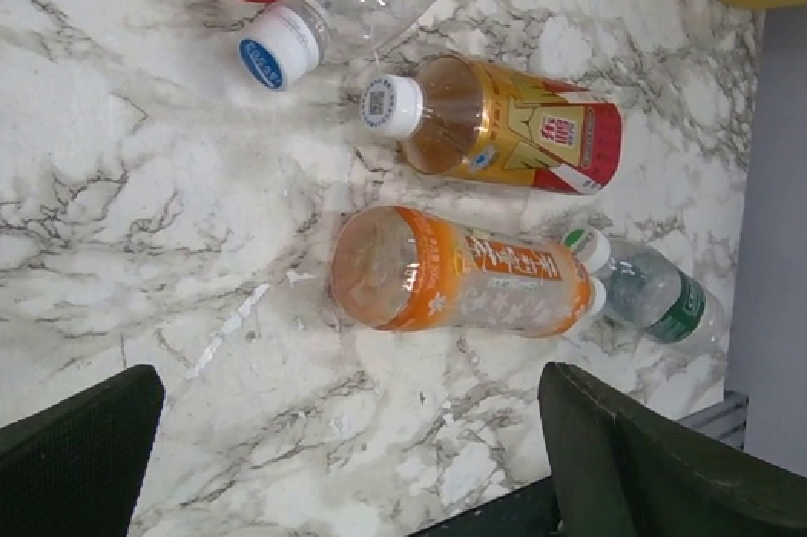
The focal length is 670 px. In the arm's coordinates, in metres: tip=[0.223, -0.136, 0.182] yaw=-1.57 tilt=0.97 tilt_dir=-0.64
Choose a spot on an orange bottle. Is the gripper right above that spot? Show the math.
Orange bottle: at (461, 273)
Where the gripper would land: (83, 291)
Gap right in the image ≈ 0.166 m
Gap up in the image ≈ 0.000 m
Image right, in the arm's axes = (cos(yaw), sin(yaw)) = (cos(-1.57), sin(-1.57)) = (0.001, -1.000)
Image up, in the arm's axes = (-sin(yaw), cos(yaw)) = (1.000, 0.001)
Move = gap right × image right + gap up × image up = 0.166 × (0.001, -1.000) + 0.000 × (1.000, 0.001) = (0.000, -0.166) m
Goal = tip + move = (0.223, -0.136) + (0.000, -0.166) = (0.223, -0.302) m
Distance to move = √(0.000² + (-0.166)²) = 0.166 m
Lined up (within 0.02 m)? 0.166 ≥ 0.02, so no
